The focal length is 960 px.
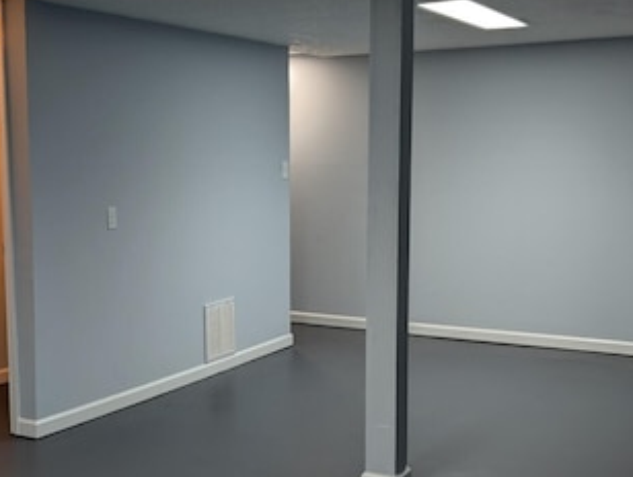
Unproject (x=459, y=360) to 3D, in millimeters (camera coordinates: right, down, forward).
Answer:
(1013, 884, 7035)

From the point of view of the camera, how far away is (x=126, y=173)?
553 centimetres

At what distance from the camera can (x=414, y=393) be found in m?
6.00

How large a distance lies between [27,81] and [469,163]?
3986 millimetres

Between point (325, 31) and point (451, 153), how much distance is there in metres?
1.88

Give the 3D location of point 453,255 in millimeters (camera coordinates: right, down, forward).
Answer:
(1071, 147, 7844)

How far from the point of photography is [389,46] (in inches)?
160

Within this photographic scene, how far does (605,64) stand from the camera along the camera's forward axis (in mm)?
7277

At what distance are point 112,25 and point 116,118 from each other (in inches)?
20.2

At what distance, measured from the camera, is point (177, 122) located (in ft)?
19.8

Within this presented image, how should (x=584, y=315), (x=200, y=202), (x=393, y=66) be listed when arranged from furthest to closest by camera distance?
(x=584, y=315) > (x=200, y=202) > (x=393, y=66)

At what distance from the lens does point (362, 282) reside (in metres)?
8.22

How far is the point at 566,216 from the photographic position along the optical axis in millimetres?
7466

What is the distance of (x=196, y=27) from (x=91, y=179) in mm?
1364

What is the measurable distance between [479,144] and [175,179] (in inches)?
108

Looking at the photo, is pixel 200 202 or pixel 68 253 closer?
pixel 68 253

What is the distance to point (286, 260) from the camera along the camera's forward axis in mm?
7417

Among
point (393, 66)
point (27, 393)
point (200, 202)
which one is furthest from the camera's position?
point (200, 202)

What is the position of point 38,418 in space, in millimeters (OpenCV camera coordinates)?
(-1466, 949, 4874)

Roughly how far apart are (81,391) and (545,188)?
13.1 ft

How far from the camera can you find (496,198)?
7.68m

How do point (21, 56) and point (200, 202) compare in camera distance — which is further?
point (200, 202)

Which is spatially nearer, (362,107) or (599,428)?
(599,428)
